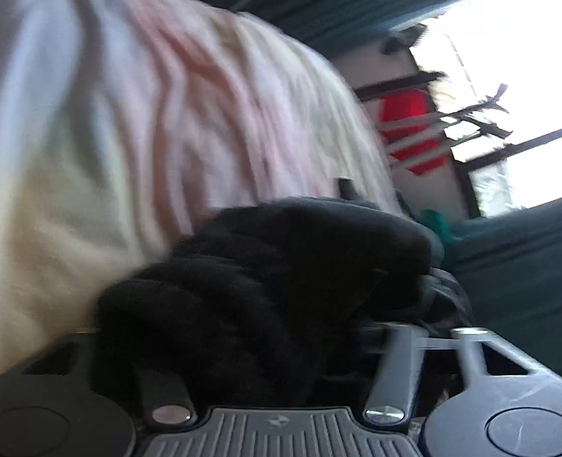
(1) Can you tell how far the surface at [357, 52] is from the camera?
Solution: About 1.81 metres.
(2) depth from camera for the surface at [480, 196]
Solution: That's 1.88 metres.
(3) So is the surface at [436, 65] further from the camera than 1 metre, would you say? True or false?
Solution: True.
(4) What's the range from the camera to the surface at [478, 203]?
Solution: It's 1.88 metres away.
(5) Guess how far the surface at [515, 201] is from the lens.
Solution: Its depth is about 1.81 metres.
